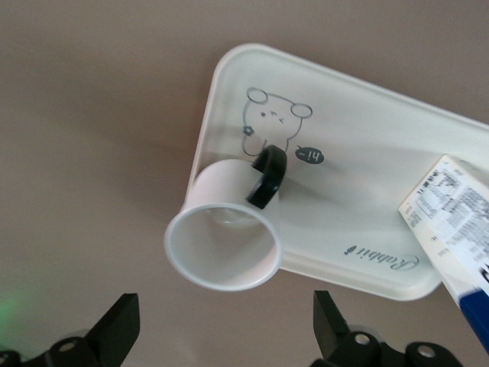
Input: how much further forward from fingertips to the bunny drawing @ 275,126
A rough figure will do.
Output: Still 5 inches.
Input: Which way should you move, and how far in each direction, so you point directly at the bunny drawing @ 275,126? A rough figure will do.
Output: That's 1 inch right and 4 inches up.
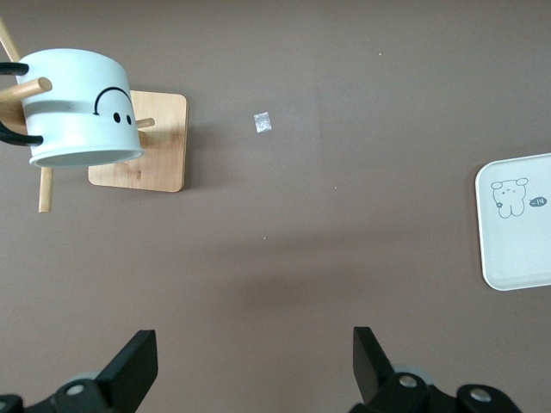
Input: how much further forward from fingertips to the cup @ 78,109
A rough figure will do.
Output: Still 5 inches.
Input: Which way should you move, and how far in each direction, so you point directly at the cup @ 78,109? A rough figure will do.
Output: That's 6 inches left and 5 inches up.
